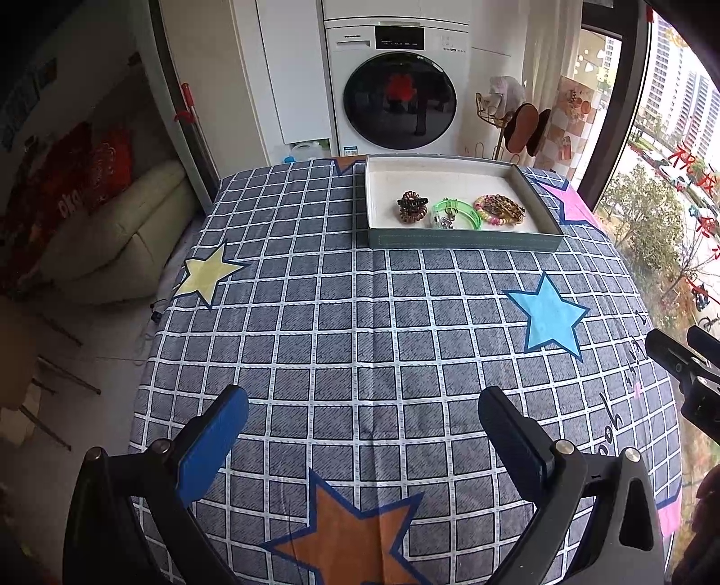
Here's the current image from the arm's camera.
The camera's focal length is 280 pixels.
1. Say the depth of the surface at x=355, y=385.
Depth: 26.4 centimeters.
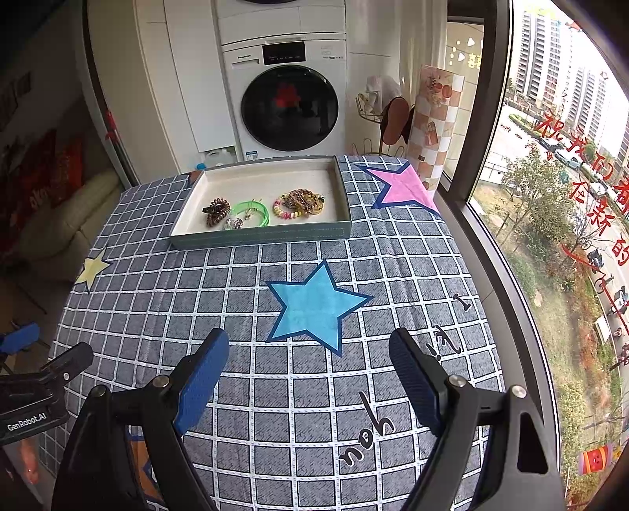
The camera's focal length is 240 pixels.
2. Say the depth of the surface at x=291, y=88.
Depth: 93.4 centimeters.
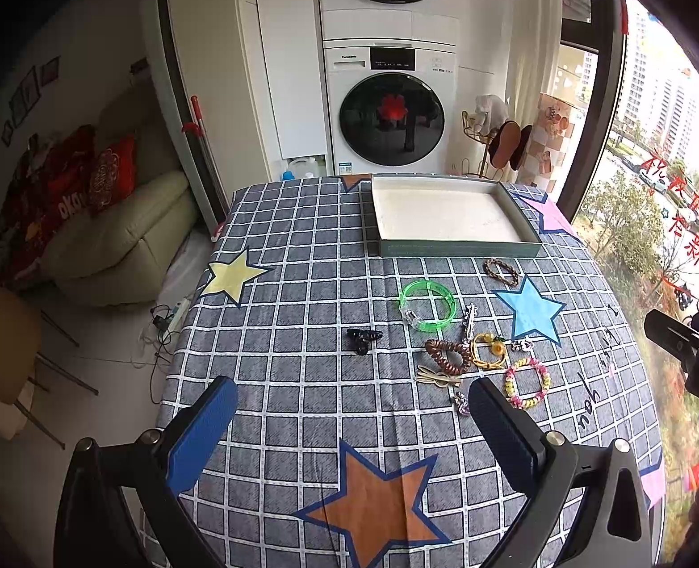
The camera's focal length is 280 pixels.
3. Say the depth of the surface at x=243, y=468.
Depth: 23.6 centimeters.
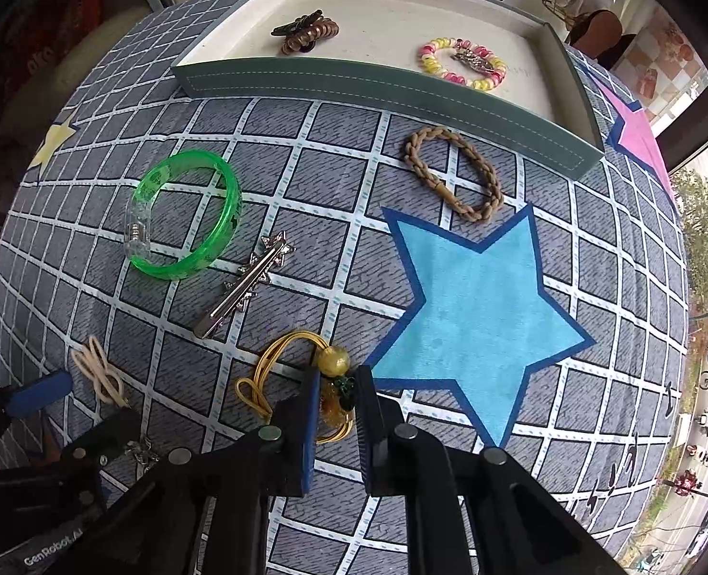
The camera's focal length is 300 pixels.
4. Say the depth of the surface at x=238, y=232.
Depth: 14.2 centimeters.
